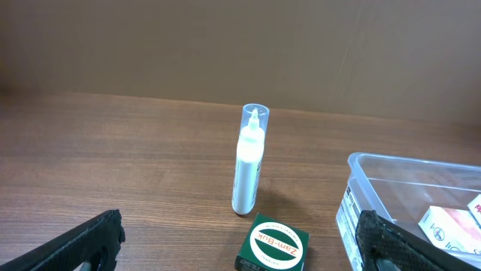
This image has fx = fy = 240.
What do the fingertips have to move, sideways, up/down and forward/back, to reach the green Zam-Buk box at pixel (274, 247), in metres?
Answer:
0.036 right; 0.144 down; 0.107 forward
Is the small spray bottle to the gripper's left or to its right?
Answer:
right
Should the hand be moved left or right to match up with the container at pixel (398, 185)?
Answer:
right
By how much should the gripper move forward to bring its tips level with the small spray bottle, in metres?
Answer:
0.170
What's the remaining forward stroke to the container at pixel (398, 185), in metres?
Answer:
0.179
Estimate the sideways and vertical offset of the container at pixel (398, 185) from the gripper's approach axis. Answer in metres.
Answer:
0.201 right; 0.119 down
